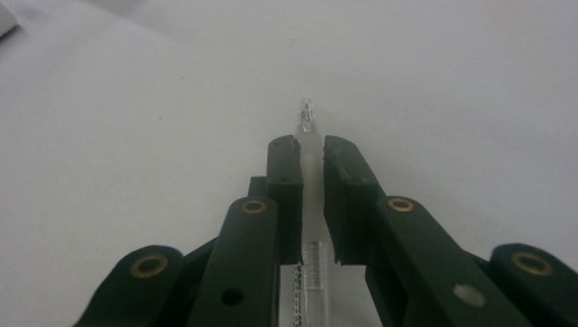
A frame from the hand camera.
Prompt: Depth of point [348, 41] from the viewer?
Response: Its depth is about 16.4 cm.

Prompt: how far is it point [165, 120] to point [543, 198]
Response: Around 17.1 cm, point to point.

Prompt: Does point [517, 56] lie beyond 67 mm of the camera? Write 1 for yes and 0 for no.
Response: 1

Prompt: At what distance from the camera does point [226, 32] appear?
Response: Maybe 17.1 cm.

